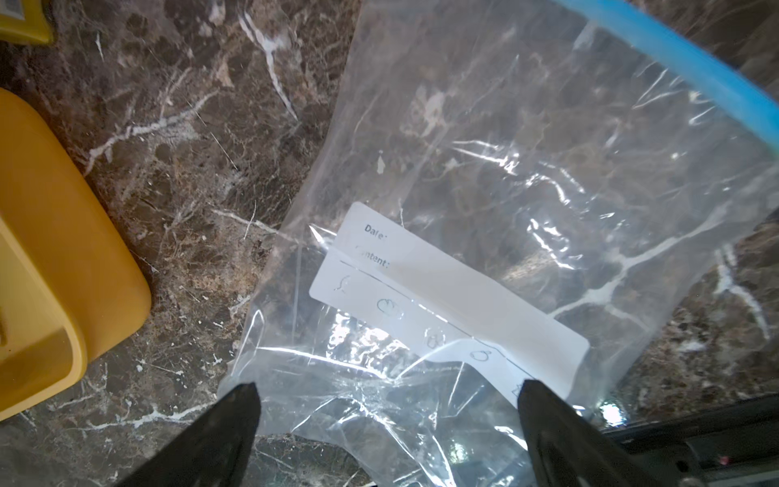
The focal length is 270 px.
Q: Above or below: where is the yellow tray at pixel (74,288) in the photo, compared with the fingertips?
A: above
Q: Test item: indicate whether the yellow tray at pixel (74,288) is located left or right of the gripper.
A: left
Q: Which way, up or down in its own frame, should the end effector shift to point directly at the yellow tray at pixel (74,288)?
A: down
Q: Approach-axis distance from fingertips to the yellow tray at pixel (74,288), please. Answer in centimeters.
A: 10.3 centimeters
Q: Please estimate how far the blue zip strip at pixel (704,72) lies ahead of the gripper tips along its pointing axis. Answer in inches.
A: 3.8 inches
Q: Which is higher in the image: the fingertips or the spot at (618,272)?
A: the spot at (618,272)
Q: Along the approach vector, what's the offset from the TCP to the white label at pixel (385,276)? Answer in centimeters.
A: 6.0 centimeters
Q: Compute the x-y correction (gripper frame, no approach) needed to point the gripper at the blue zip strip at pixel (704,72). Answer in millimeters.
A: right 158 millimeters; up 98 millimeters
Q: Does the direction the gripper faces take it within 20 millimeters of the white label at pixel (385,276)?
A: yes
